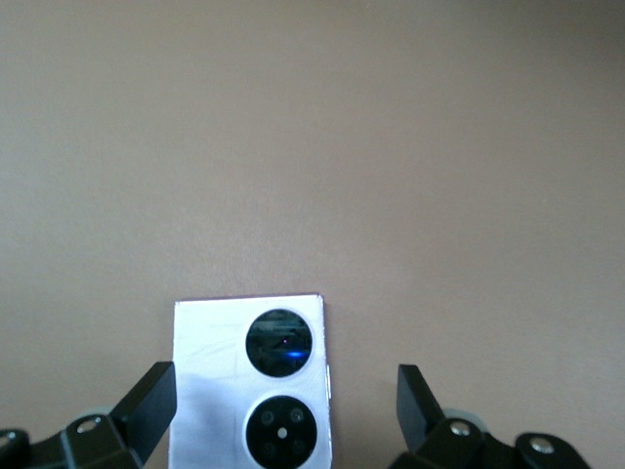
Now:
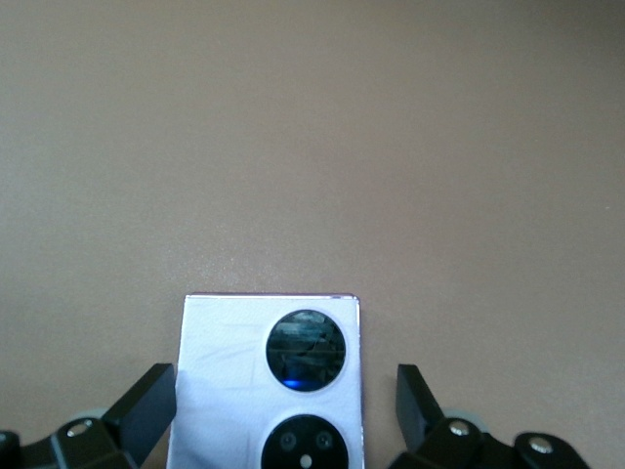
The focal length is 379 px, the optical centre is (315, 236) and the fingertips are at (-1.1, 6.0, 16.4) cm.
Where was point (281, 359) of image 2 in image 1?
[258, 352]
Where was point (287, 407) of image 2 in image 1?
[265, 391]
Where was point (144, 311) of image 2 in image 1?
[140, 315]
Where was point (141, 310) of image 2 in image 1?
[137, 315]
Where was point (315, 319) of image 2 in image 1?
[286, 317]
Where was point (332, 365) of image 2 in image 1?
[301, 354]
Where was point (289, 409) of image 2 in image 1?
[267, 392]
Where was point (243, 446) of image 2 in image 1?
[231, 423]
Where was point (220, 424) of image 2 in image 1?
[211, 407]
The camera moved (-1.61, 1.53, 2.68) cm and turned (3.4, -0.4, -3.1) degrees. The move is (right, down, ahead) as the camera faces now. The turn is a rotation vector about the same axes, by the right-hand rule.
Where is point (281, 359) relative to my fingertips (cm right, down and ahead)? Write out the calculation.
In image 1: (258, 352)
Lens distortion: small
Corrected for the turn = (258, 352) rotated by (-3.4, 0.4, 3.1) degrees = (253, 374)
Parallax in x = 253 − 281 = -28 px
Pixels from centre = 253 − 315 = -62 px
Depth = (focal length × move right − pixels from centre × move ahead) / parallax = (379 × (-1.61) − (-62) × 2.68) / (-28) = (-610.19 − (-166.16)) / (-28) = -444.03 / (-28) = 15.9 cm
Right of the camera = (x − centre x) × depth / focal length = (281 − 315) × 15.9 / 379 = -1.4 cm
Down from the camera = (y − centre y) × depth / focal length = (359 − 236) × 15.9 / 379 = 5.2 cm
Offset = (right, down, depth) − fingertips = (-1.4, 5.2, 15.9) − (-1.1, 6.0, 16.4) = (-0.3, -0.8, -0.5) cm
If I closed now, would that point be between the fingertips? yes
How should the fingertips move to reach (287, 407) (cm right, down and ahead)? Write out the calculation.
In image 1: (265, 391)
Lens distortion: small
Corrected for the turn = (265, 391) rotated by (-3.4, 0.4, 3.1) degrees = (257, 415)
Parallax in x = 257 − 287 = -30 px
Pixels from centre = 257 − 315 = -58 px
Depth = (focal length × move right − pixels from centre × move ahead) / parallax = (379 × (-1.61) − (-58) × 2.68) / (-30) = (-610.19 − (-155.44)) / (-30) = -454.75 / (-30) = 15.2 cm
Right of the camera = (x − centre x) × depth / focal length = (287 − 315) × 15.2 / 379 = -1.1 cm
Down from the camera = (y − centre y) × depth / focal length = (407 − 236) × 15.2 / 379 = 6.9 cm
Offset = (right, down, depth) − fingertips = (-1.1, 6.9, 15.2) − (-1.1, 6.0, 16.4) = (0.0, 0.9, -1.2) cm
If I closed now, would that point be between the fingertips? yes
